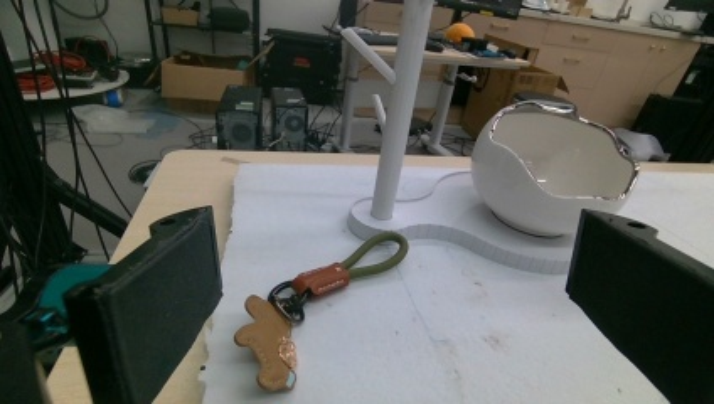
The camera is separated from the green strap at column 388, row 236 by 30.8 centimetres.
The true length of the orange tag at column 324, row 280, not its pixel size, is 4.0 centimetres.
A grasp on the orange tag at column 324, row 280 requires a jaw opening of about 1.9 centimetres.
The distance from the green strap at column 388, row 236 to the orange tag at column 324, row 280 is 7.7 centimetres.
